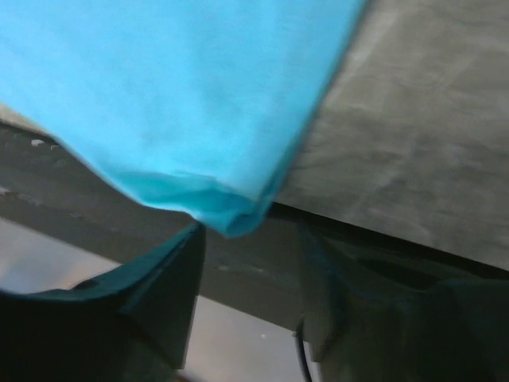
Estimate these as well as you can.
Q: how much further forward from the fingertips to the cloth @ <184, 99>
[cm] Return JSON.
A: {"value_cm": 2.9}
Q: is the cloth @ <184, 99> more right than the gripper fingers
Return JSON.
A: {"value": false}
